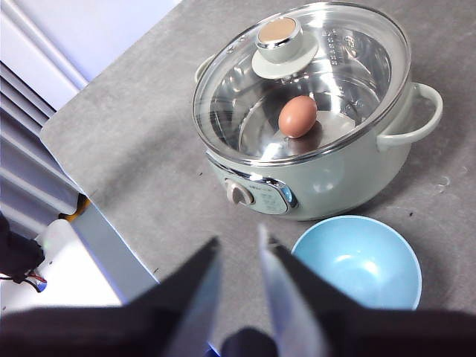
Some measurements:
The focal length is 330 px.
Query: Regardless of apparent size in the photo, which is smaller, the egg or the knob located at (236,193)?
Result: The knob.
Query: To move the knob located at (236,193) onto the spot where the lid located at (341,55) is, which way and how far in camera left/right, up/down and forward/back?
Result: Right 128 mm; up 170 mm; forward 50 mm.
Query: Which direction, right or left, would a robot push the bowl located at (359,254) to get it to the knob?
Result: Left.
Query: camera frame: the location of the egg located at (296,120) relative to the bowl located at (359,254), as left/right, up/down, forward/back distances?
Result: Left 61 mm; up 151 mm; forward 41 mm.
